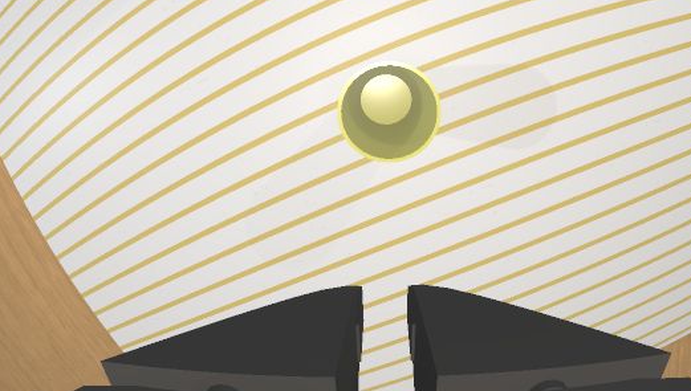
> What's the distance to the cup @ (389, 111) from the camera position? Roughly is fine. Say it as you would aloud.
forty-two centimetres
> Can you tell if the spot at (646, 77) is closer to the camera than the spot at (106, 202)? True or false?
true
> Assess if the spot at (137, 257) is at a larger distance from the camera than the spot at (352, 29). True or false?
true
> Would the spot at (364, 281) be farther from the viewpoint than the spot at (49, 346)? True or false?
false
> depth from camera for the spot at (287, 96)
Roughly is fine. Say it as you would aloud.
forty-two centimetres
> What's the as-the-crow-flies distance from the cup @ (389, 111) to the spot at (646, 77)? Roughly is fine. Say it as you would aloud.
twenty-nine centimetres
